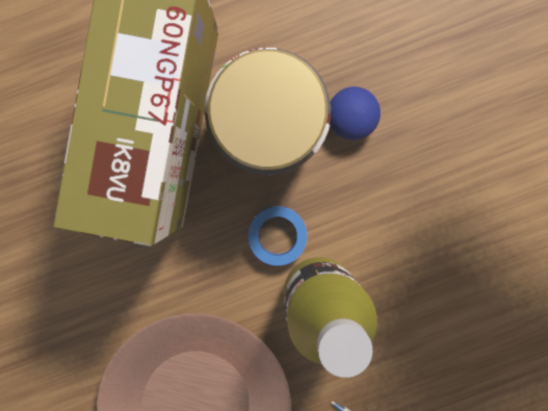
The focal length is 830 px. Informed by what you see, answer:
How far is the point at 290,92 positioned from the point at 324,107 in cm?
2.5

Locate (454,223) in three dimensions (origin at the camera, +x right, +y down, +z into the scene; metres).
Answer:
(0.151, 0.015, 0.693)

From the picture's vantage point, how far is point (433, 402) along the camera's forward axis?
2.291ft

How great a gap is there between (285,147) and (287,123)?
16 millimetres

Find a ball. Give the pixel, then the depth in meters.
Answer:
[354,113], 0.646 meters

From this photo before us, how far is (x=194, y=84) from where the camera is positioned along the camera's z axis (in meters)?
0.575

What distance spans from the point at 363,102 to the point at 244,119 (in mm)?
138

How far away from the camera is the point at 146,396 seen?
27.22 inches

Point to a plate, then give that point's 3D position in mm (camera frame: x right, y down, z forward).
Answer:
(193, 396), at (-67, 160, 692)

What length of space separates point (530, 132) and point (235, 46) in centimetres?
25.5

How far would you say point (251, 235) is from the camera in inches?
26.48

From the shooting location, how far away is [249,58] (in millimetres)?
544

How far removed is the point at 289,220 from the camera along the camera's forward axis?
26.48 inches

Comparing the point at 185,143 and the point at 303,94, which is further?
the point at 185,143

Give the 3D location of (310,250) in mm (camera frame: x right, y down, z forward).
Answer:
(30, 37, 693)

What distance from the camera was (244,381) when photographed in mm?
692

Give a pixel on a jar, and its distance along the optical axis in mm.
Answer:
[267, 110], 545 mm

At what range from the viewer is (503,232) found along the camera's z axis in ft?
2.276
